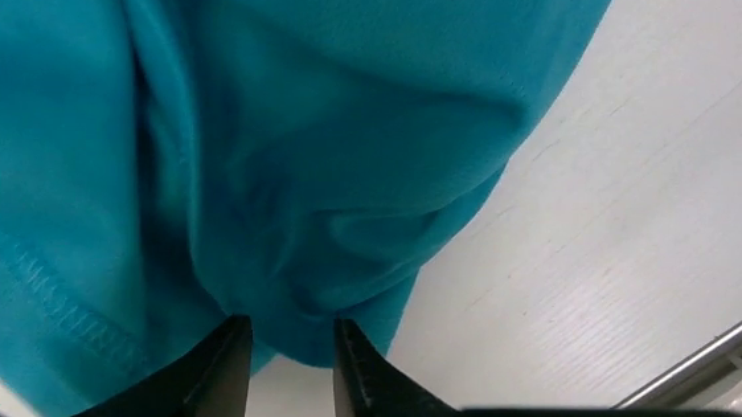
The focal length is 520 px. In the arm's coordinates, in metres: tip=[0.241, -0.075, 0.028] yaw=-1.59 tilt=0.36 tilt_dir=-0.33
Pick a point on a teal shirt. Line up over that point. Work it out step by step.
Teal shirt: pixel (155, 143)
Going straight down, the gripper lands at: (289, 326)
Gap right in the picture: about -0.029 m
Gap up in the picture: about 0.055 m
Picture right, in the arm's axes = (cos(yaw), sin(yaw)) = (cos(-1.59), sin(-1.59)) = (-0.019, -1.000)
Picture up, in the arm's axes = (-sin(yaw), cos(yaw)) = (1.000, -0.019)
Move = gap right * picture right + gap up * picture up = -0.029 * (-0.019, -1.000) + 0.055 * (1.000, -0.019) = (0.056, 0.028) m
New position = tip + move = (0.241, -0.075) + (0.056, 0.028) = (0.297, -0.047) m
Length of the move = sqrt(0.056^2 + 0.028^2) = 0.063 m
Lined up before moving (within 0.02 m)? 0.063 >= 0.02, so no
